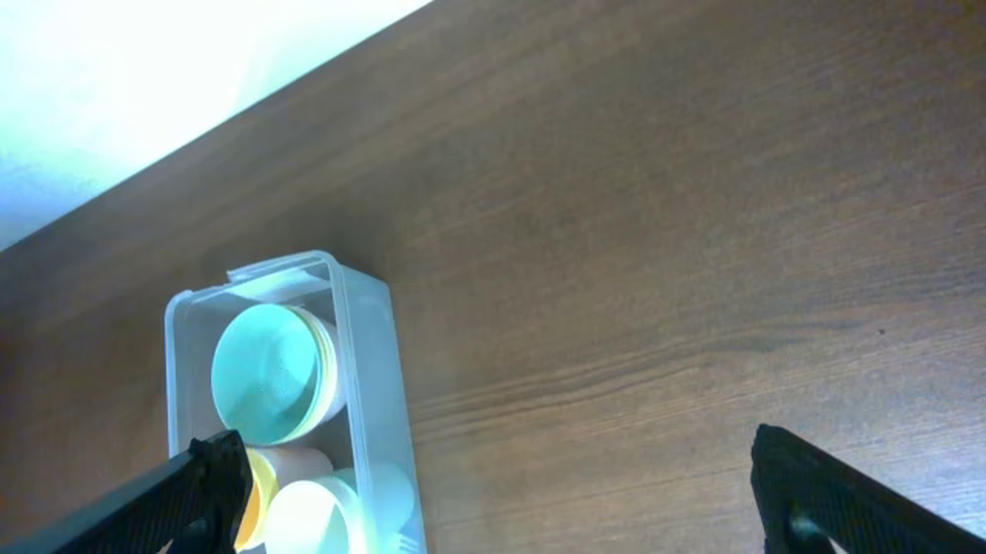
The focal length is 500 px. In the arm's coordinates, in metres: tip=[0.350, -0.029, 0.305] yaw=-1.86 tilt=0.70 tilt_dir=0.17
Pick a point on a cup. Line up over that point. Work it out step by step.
Cup: pixel (282, 467)
Where the gripper would land: (631, 391)
Offset right in the image ~ -0.262 m
Offset up in the image ~ -0.061 m
Image right, in the arm's axes = (cos(yaw), sin(yaw)) = (cos(-1.86), sin(-1.86)) = (-0.285, -0.958)
Image up, in the arm's axes = (-sin(yaw), cos(yaw)) = (0.958, -0.285)
Move = offset right * image right + offset up * image up = -0.262 * (-0.285, -0.958) + (-0.061) * (0.958, -0.285) = (0.016, 0.268) m
Target = tip + move = (0.350, -0.029) + (0.016, 0.268) = (0.366, 0.239) m
Length of the move = sqrt(0.016**2 + 0.268**2) = 0.268 m
Lined up before the move (within 0.02 m)? 0.268 >= 0.02, so no
